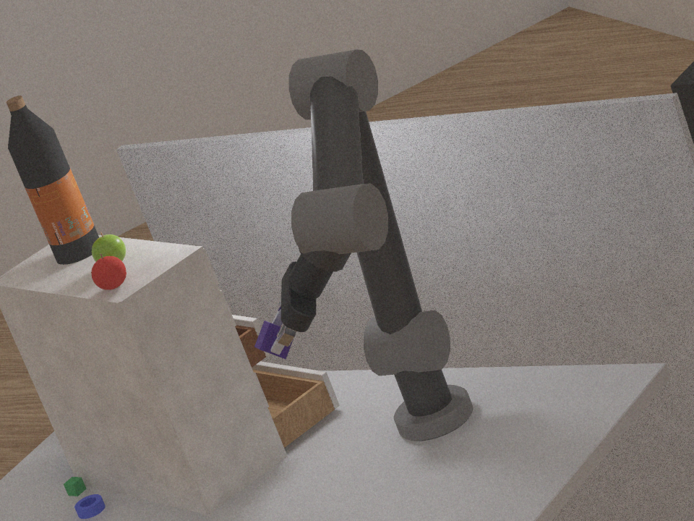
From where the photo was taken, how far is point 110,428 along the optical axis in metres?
4.819

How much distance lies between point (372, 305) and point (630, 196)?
1.755 feet

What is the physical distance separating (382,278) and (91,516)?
2.396 ft

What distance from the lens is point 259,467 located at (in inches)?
188.45

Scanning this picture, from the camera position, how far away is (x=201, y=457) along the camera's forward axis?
470.0 centimetres

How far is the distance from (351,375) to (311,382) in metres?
0.152

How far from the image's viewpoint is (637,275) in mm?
4919

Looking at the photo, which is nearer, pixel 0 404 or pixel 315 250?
pixel 315 250

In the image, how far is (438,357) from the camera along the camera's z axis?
4.659 meters

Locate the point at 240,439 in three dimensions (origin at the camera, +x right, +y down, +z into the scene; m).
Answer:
(-0.189, 0.317, 4.754)

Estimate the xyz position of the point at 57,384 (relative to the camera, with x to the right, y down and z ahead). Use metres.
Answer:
(-0.526, 0.225, 4.880)

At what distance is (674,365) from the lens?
4.981m

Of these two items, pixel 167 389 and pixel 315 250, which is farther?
pixel 167 389

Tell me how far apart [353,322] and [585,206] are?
0.672 m

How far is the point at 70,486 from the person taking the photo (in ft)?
16.326

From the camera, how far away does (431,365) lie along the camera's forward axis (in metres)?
4.634

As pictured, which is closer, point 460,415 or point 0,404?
point 460,415

